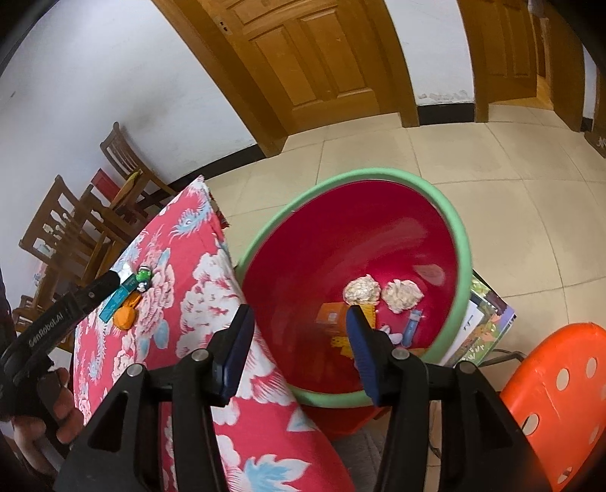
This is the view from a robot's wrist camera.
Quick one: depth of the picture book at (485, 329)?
29.7 centimetres.
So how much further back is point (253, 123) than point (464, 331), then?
93.9 centimetres.
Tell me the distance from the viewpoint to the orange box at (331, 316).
37.7 centimetres.
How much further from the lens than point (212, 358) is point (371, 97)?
107.1 centimetres.
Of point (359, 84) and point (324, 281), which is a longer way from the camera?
Point (359, 84).
